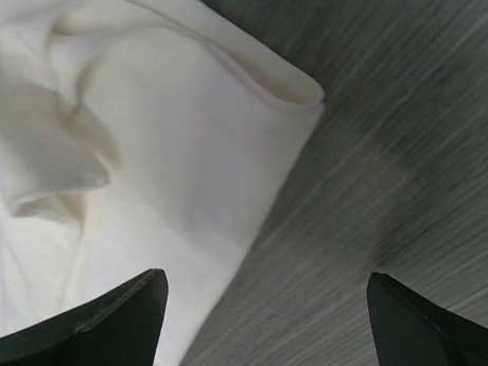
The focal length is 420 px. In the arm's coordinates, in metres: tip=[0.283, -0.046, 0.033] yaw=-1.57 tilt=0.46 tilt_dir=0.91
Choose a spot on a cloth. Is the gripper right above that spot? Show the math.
Cloth: pixel (118, 135)
Going straight down, the gripper lands at: (287, 243)
Gap right in the image ≈ -0.073 m
Gap up in the image ≈ 0.036 m
Image right, in the arm's axes = (cos(yaw), sin(yaw)) = (cos(-1.57), sin(-1.57)) = (0.001, -1.000)
Image up, in the arm's axes = (-sin(yaw), cos(yaw)) = (1.000, 0.001)
Move = gap right × image right + gap up × image up = -0.073 × (0.001, -1.000) + 0.036 × (1.000, 0.001) = (0.036, 0.073) m
New position = tip + move = (0.283, -0.046) + (0.036, 0.073) = (0.319, 0.027) m
Length of the move = √(0.036² + 0.073²) = 0.081 m
Lined up (within 0.02 m)? 0.081 ≥ 0.02, so no
